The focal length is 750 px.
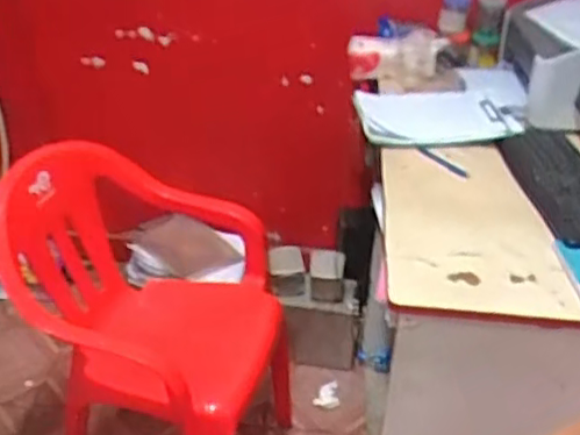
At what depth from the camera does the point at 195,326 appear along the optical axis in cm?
151.6

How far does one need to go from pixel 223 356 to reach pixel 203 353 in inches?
1.54

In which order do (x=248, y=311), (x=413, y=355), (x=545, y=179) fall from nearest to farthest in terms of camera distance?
(x=413, y=355), (x=545, y=179), (x=248, y=311)

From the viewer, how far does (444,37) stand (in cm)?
187.4

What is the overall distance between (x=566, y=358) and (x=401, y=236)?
37.4 cm

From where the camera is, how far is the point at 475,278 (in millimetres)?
1218

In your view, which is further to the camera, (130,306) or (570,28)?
(570,28)

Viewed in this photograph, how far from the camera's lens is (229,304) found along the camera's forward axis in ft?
5.32

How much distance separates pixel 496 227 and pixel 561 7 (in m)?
0.74

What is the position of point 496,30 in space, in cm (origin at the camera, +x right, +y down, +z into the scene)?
(52.3, -47.2, 190.4)

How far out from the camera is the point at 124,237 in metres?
2.25

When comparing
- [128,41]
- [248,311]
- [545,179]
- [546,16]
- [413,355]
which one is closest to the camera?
[413,355]

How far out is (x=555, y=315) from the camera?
1.21 metres

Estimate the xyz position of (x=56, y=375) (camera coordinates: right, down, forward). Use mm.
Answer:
(-623, 420, 2003)

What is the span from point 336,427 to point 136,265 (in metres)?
0.71

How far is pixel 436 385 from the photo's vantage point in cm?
130.6

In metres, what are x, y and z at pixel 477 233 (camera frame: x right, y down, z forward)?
(0.327, 0.027, 1.316)

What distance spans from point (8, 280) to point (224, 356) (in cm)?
42.6

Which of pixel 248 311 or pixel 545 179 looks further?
pixel 248 311

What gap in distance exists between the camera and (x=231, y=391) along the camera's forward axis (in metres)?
1.41

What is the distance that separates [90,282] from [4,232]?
88.8 cm

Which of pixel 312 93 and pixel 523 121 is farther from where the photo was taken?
pixel 312 93

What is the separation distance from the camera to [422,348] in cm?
126.0
